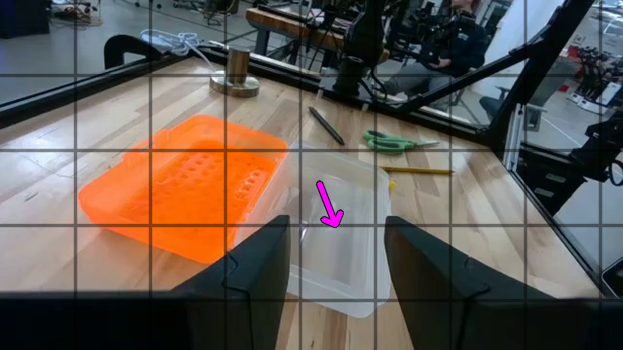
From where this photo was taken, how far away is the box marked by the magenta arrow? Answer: 36.0 cm
